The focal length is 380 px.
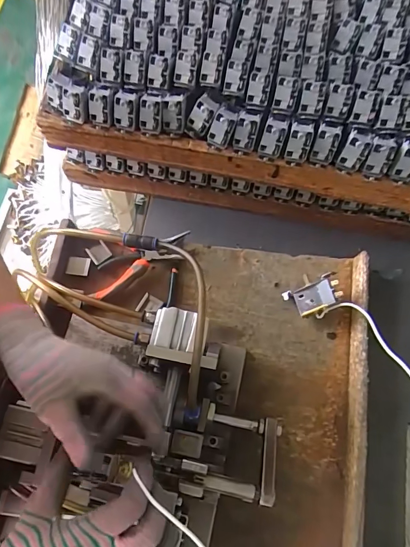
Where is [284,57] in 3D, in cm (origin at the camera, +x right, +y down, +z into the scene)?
(8.5, -23.0, 47.6)

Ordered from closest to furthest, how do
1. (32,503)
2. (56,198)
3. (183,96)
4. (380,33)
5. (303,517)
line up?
(32,503) → (303,517) → (183,96) → (380,33) → (56,198)

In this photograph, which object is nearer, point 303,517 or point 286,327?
point 303,517

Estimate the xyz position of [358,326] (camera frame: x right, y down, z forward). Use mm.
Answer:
(176, 70, 451)

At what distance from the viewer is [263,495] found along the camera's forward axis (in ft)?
1.06

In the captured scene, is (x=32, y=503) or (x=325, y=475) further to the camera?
(x=325, y=475)

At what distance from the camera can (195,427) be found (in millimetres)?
374

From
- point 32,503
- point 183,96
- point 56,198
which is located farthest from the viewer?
point 56,198

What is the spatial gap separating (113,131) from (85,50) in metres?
0.09

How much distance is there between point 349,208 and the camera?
1.692 ft

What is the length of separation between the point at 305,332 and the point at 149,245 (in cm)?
21.7

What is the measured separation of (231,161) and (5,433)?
14.96 inches

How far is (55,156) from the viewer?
1.28m

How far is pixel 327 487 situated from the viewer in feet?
1.29

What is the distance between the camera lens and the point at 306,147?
0.43 metres

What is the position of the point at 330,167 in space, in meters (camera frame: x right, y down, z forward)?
(0.132, -0.106, 0.446)

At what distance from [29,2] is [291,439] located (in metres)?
2.05

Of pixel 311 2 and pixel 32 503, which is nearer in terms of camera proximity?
pixel 32 503

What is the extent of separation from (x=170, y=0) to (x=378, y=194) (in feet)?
1.08

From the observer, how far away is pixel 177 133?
0.46 meters

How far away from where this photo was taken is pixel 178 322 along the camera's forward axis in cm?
38.2

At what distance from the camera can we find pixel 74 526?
0.767 ft

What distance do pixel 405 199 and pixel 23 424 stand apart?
47.8 cm
